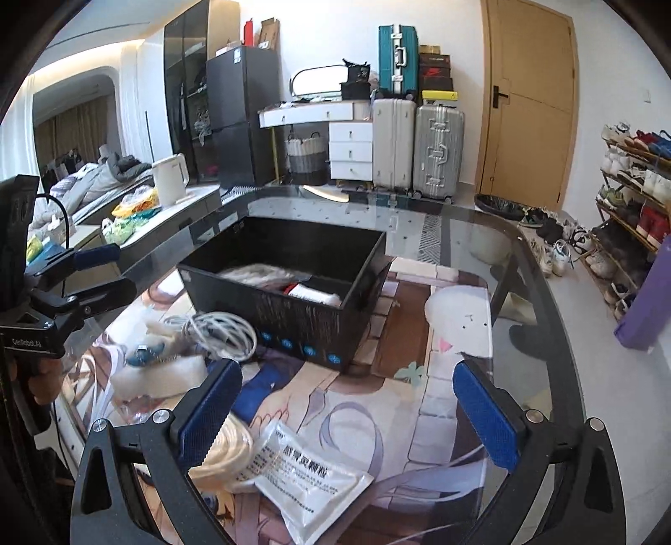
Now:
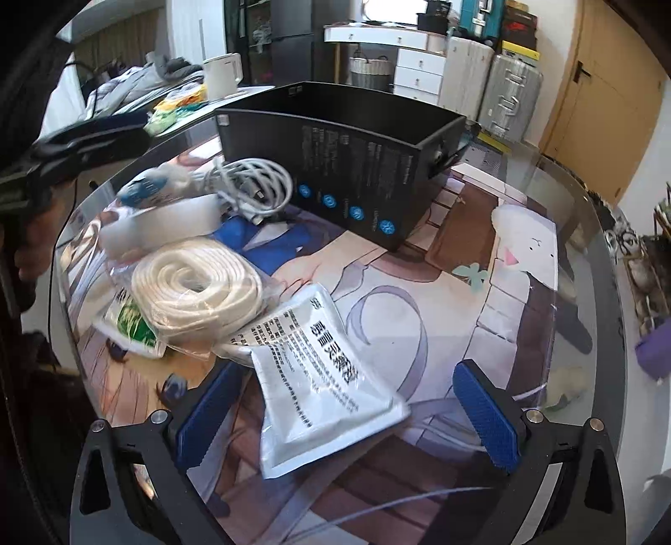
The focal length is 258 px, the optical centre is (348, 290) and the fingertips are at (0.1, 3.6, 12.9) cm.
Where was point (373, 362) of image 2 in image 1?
[344, 461]
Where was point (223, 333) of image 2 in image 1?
[229, 476]
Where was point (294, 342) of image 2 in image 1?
[277, 465]
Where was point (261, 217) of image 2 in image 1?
[237, 361]
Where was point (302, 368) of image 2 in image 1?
[291, 479]
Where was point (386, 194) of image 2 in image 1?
[327, 339]
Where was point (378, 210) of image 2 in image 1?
[325, 348]
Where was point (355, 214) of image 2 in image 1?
[309, 351]
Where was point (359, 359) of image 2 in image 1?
[328, 461]
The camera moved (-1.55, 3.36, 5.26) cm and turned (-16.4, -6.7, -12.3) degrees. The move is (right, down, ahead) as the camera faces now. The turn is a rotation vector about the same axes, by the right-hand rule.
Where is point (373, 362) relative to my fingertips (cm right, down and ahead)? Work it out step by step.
In image 1: (344, 461)
Lens distortion: too large to triangulate
Depth by eye ≈ 12.3 cm
Right of the camera = (x − centre x) × depth / focal length = (373 − 348) × 12.3 / 258 = 1.2 cm
Down from the camera = (y − centre y) × depth / focal length = (362 − 290) × 12.3 / 258 = 3.4 cm
From the fingertips = (right, down, depth) − fingertips = (1.2, 3.4, 12.3) − (0.1, 3.6, 12.9) = (1.1, -0.2, -0.6) cm
Is that point where the fingertips would close? yes
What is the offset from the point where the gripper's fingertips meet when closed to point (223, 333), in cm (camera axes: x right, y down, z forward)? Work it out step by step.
In image 1: (229, 476)
Lens distortion: too large to triangulate
Depth by eye ≈ 11.1 cm
Right of the camera ≈ -5.9 cm
Down from the camera ≈ 2.1 cm
From the fingertips = (right, down, depth) − fingertips = (-5.9, 2.1, 11.1) − (0.1, 3.6, 12.9) = (-6.0, -1.5, -1.8) cm
Is that point where the fingertips would close? no
